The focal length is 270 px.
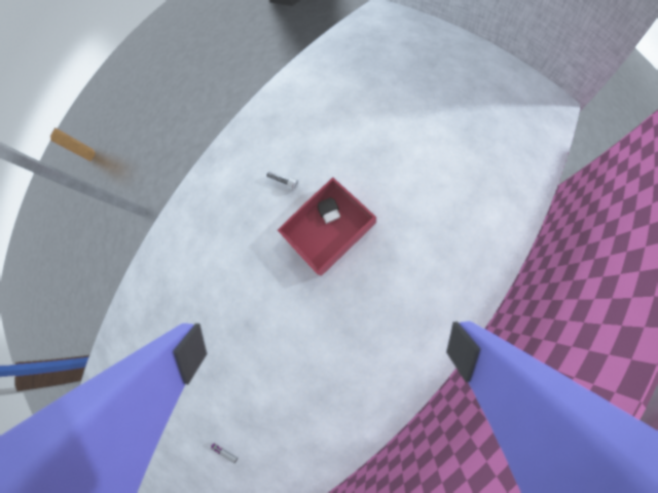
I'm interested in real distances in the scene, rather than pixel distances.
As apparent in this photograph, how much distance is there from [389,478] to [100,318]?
6.941 feet

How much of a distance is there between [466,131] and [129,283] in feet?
2.244

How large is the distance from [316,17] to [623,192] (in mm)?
2268

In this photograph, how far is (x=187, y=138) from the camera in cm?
156.1

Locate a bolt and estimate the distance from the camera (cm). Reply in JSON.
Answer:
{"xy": [283, 180], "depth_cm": 39.7}

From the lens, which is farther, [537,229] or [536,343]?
[536,343]

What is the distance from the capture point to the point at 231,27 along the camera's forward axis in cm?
176.8

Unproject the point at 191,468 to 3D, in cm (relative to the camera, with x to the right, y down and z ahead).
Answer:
(-26.8, 43.4, 35.1)

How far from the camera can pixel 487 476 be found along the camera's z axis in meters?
0.227

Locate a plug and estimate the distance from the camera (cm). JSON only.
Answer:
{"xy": [328, 210], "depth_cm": 37.6}

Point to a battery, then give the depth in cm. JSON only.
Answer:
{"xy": [224, 453], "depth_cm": 33.8}

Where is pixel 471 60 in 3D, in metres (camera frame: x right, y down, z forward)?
(0.287, -0.376, 0.401)

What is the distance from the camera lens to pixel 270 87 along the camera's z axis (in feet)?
1.496

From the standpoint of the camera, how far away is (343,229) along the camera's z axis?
0.380 metres

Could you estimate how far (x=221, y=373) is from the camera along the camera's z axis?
0.376 m

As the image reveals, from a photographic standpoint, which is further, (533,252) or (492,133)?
(533,252)

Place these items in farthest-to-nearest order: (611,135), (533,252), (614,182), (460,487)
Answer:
(611,135)
(533,252)
(614,182)
(460,487)

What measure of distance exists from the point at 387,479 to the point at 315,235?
1.795 ft

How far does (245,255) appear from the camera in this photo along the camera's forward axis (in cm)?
40.2

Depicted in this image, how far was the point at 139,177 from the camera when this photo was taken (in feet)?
5.222

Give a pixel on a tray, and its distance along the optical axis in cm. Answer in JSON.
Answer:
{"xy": [329, 234], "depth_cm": 38.2}
